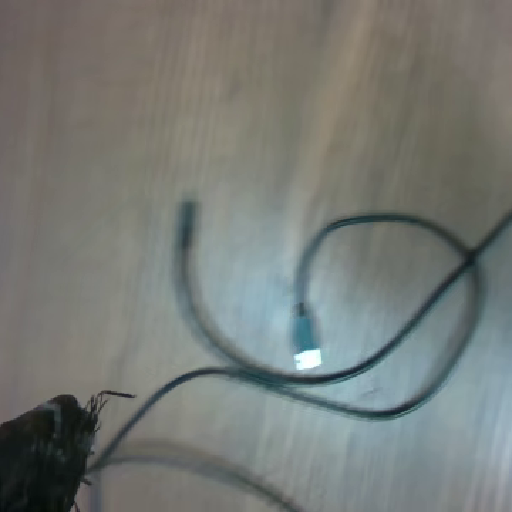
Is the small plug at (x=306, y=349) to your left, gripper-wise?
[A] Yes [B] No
A
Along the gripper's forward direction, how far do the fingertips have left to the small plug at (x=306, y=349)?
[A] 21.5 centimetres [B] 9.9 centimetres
A
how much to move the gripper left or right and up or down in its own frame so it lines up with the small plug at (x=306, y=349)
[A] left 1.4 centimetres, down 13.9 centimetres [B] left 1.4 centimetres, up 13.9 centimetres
A
